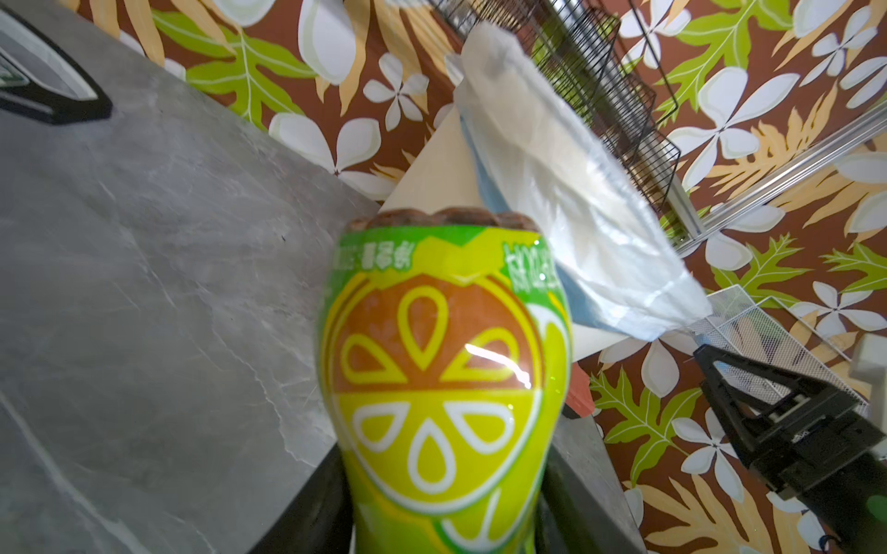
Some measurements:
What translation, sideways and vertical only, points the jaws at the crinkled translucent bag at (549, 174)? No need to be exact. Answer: 5 cm to the right, then 6 cm up.
